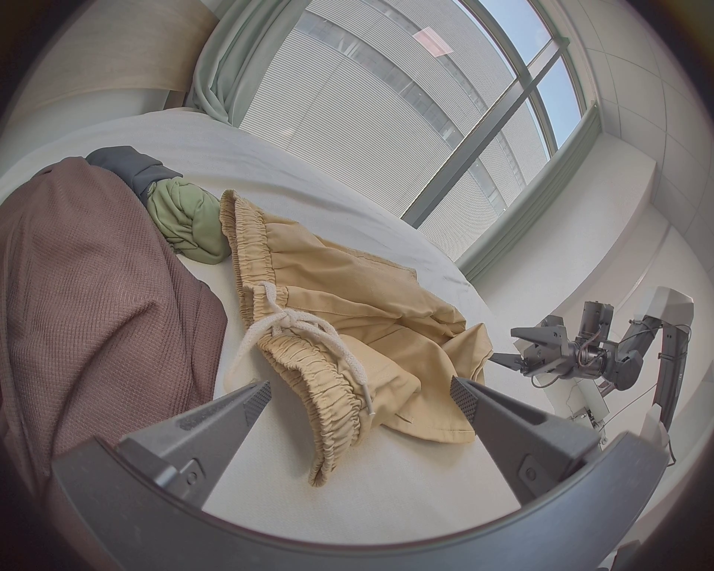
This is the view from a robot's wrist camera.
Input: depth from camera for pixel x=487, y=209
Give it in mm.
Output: The camera is 1431 millimeters from pixel x=487, y=209.
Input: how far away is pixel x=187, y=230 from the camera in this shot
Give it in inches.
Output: About 6 inches from the camera.
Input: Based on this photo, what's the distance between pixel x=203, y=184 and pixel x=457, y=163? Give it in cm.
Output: I get 150 centimeters.
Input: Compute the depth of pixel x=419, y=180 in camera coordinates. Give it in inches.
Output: Roughly 50 inches.
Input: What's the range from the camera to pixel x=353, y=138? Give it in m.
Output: About 0.97 meters.
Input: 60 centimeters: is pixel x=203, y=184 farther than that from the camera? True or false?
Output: False.
